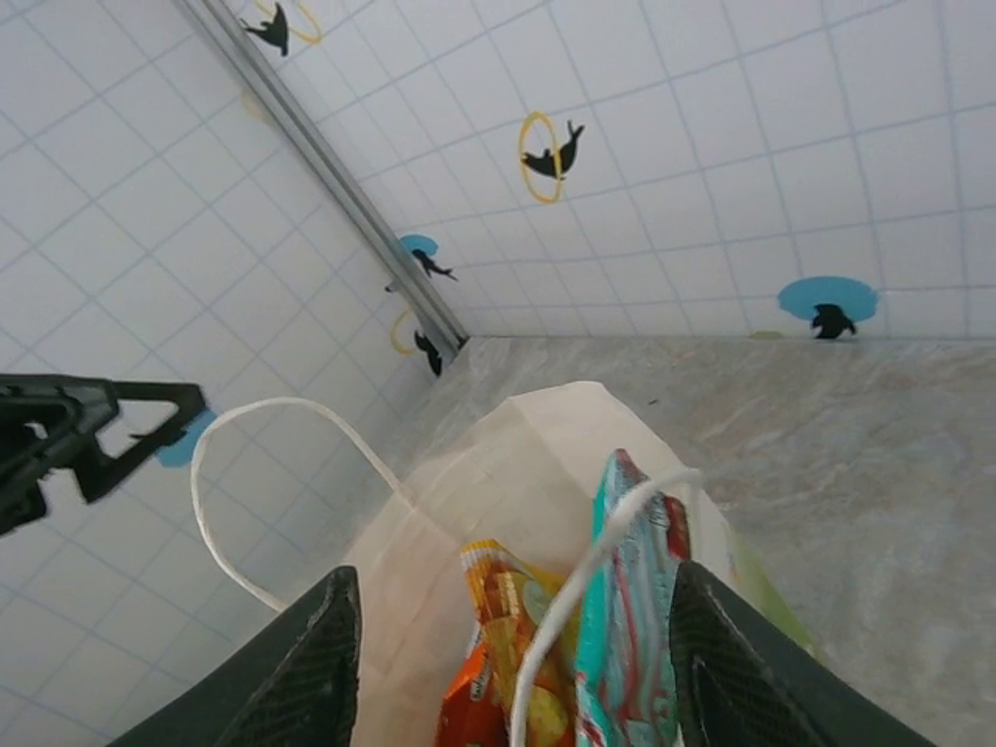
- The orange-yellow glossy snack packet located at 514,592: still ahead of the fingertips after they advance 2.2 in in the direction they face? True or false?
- true
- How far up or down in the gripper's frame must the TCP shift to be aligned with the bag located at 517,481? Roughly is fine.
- down: 5 in
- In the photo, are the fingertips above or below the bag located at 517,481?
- below
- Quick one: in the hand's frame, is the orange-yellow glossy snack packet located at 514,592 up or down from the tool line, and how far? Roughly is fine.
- down: 4 in
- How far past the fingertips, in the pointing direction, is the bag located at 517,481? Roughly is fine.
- 8 in
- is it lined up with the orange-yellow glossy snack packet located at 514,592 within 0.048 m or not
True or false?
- false
